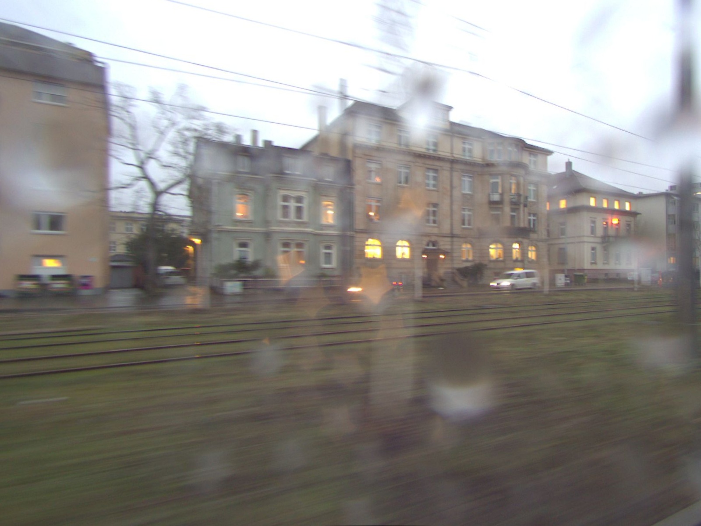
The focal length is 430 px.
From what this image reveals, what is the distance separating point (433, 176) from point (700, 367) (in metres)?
42.2

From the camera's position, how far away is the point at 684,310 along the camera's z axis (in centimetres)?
703

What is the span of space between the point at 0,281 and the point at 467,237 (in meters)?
40.4

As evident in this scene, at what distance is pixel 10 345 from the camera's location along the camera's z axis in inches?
368

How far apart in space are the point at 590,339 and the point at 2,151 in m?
34.8

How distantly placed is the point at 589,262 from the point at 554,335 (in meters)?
56.9

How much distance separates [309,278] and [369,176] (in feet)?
38.9

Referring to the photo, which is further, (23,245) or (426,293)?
(23,245)

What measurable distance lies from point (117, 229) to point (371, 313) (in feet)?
240

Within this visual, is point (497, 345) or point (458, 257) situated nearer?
point (497, 345)

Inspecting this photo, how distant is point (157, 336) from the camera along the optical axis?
9.89 meters

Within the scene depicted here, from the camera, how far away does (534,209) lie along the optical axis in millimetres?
53394

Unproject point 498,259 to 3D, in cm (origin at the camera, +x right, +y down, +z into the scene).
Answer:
(1675, -40, 4770)

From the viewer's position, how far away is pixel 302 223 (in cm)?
3805

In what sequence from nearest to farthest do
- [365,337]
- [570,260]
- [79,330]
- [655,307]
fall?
1. [365,337]
2. [79,330]
3. [655,307]
4. [570,260]

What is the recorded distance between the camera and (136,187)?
3344cm

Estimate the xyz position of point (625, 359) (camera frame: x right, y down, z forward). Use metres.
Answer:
(4.34, 1.46, 6.48)

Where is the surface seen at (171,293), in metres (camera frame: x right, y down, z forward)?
(-14.47, 2.43, 36.36)

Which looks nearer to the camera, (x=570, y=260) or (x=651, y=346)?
(x=651, y=346)

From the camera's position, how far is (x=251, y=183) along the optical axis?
123 feet

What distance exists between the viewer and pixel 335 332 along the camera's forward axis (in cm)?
1017

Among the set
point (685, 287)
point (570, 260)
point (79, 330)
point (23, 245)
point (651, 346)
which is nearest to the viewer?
point (685, 287)

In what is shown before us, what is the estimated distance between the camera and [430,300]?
19.1 meters
